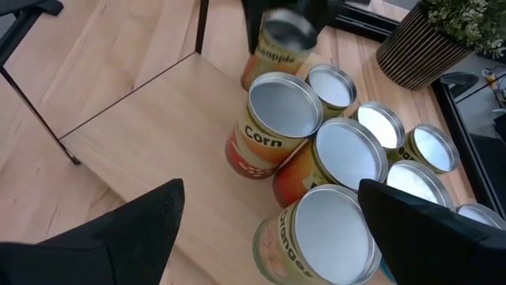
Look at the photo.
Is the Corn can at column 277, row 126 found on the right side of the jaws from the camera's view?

yes

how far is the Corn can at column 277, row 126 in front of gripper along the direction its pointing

10.3 cm along the approach axis.

